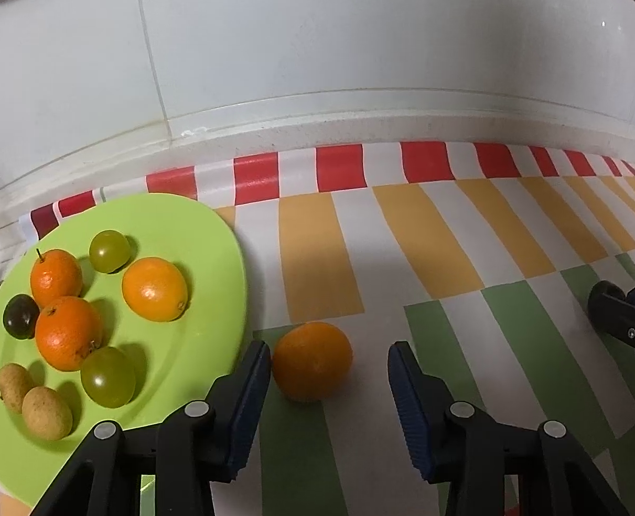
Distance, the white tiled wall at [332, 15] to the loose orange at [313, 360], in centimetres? Close to 22.2cm.
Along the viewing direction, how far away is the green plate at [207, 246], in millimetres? 173mm.
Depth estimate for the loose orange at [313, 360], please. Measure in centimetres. Maybe 11.6cm.
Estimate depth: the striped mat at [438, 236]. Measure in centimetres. The depth is 19.5cm.
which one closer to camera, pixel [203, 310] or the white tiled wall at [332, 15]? Pixel [203, 310] is in front.
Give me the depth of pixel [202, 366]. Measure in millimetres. It's roughly 125mm from the lens.
